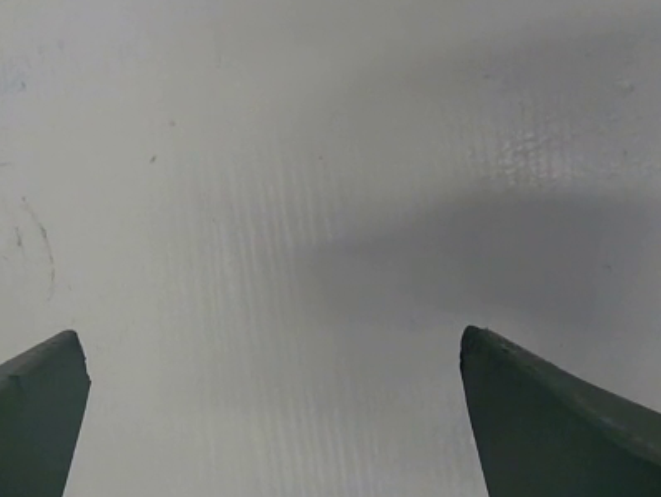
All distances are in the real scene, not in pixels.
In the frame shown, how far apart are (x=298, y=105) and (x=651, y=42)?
0.11 metres

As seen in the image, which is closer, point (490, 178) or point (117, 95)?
point (490, 178)

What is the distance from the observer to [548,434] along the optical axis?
105 millimetres

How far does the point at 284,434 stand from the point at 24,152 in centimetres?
16.8

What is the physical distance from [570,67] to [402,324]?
93 mm

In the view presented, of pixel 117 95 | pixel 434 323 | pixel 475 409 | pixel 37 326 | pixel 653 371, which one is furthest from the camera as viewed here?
pixel 37 326

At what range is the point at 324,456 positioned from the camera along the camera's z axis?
237 millimetres

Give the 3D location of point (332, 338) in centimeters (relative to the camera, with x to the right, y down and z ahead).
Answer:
(0.1, 3.1, 23.0)

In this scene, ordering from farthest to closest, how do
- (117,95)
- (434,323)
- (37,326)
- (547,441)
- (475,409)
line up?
(37,326)
(117,95)
(434,323)
(475,409)
(547,441)

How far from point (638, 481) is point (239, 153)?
183mm

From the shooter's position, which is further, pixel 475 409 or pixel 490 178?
pixel 490 178

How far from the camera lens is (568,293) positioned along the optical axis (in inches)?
7.81

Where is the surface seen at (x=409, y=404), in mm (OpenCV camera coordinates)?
(26, 53, 222)

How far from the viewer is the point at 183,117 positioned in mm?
246

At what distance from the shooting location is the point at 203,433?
0.26 meters

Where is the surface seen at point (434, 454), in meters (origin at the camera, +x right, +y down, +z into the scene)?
(0.035, 0.069, 0.220)

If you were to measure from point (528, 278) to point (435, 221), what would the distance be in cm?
3.3

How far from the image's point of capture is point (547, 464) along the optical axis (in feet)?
0.34

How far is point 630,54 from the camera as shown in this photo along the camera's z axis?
7.33 inches

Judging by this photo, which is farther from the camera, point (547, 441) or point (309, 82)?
point (309, 82)

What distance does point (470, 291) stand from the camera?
0.688ft

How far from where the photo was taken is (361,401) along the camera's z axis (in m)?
0.23
